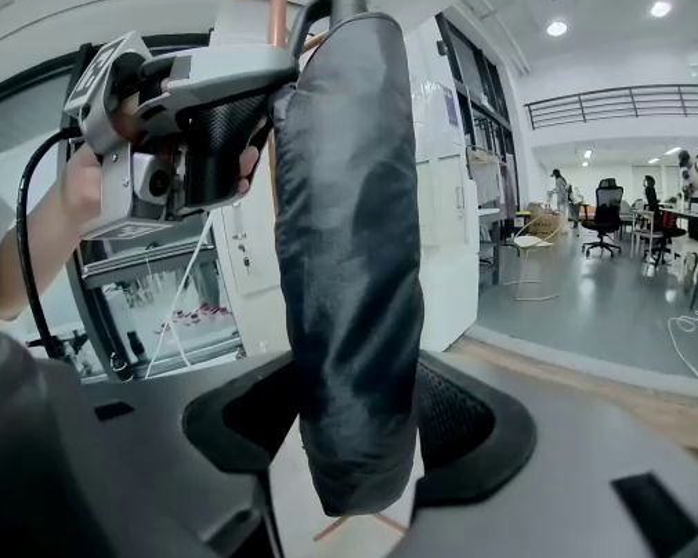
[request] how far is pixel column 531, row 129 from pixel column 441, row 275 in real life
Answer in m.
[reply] About 5.61 m
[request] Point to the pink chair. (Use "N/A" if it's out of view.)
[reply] N/A
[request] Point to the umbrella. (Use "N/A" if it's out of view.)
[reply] column 347, row 245
